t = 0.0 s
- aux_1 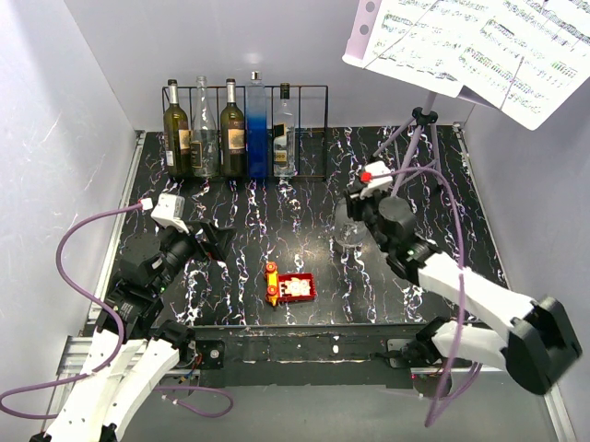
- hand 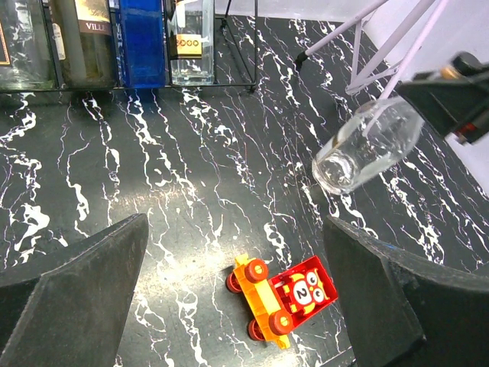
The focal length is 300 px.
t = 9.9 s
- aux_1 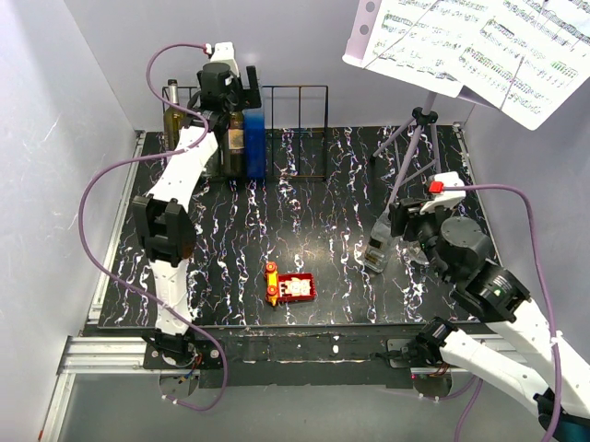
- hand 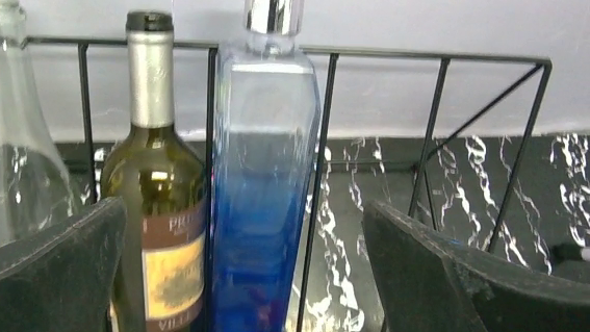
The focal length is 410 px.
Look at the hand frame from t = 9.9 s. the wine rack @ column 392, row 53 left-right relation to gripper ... Right
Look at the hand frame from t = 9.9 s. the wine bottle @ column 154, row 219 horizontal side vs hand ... Left
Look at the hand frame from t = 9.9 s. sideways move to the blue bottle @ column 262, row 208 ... 1.0 centimeters to the right
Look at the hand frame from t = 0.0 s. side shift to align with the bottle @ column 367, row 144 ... 17.9 centimeters to the right
